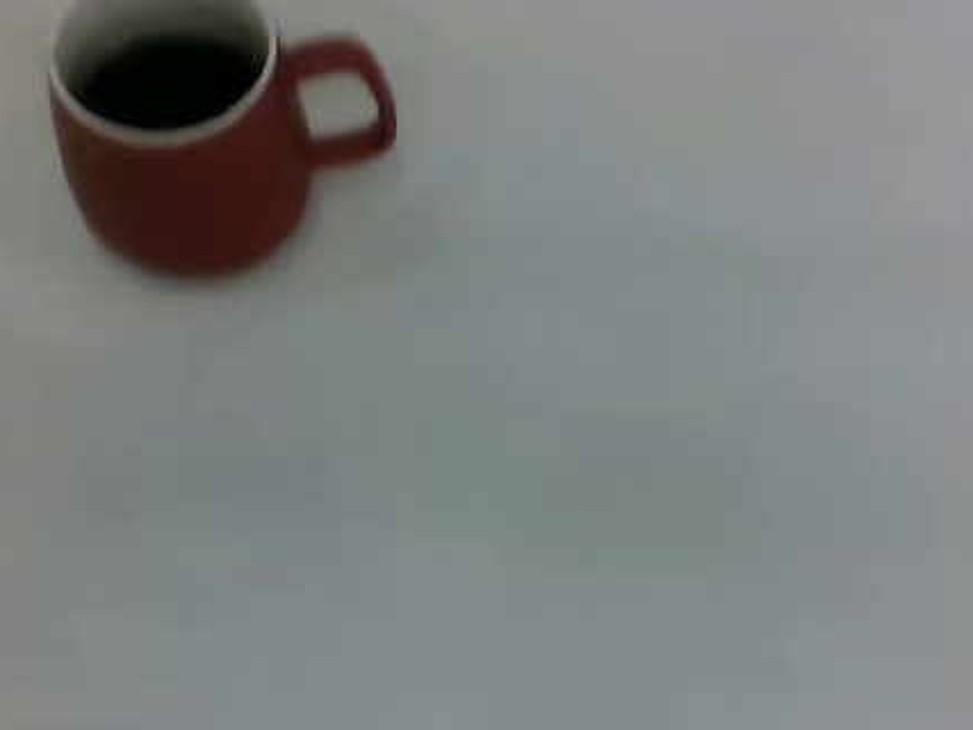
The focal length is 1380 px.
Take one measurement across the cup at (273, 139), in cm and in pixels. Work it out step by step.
Real span: about 14.3 cm
Edges: (55, 139), (395, 139)
Span in pixels = 395 - 55 = 340 px
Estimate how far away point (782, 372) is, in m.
0.555
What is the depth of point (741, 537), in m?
0.529
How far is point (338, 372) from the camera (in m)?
0.552
